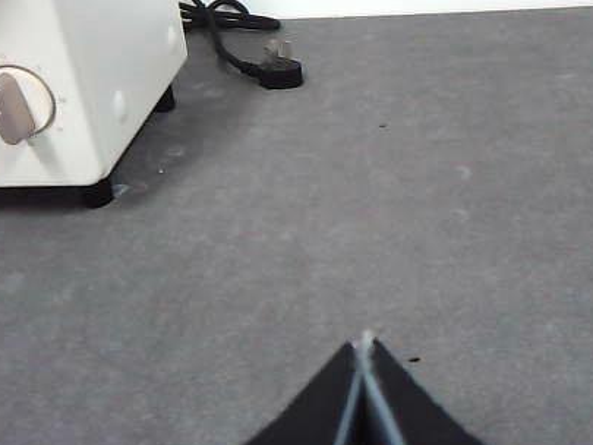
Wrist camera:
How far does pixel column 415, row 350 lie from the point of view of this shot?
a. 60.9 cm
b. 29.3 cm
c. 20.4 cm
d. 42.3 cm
b. 29.3 cm
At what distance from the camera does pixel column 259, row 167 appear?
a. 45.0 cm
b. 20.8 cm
a. 45.0 cm
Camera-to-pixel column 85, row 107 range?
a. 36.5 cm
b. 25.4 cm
a. 36.5 cm
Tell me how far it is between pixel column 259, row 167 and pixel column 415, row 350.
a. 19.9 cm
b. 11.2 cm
a. 19.9 cm
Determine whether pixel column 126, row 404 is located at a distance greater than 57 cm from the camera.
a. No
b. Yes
a. No
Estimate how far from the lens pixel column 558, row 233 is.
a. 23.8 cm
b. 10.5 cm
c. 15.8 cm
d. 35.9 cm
d. 35.9 cm
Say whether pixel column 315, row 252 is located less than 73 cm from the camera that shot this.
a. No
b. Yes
b. Yes
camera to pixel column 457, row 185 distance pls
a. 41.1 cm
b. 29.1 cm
a. 41.1 cm
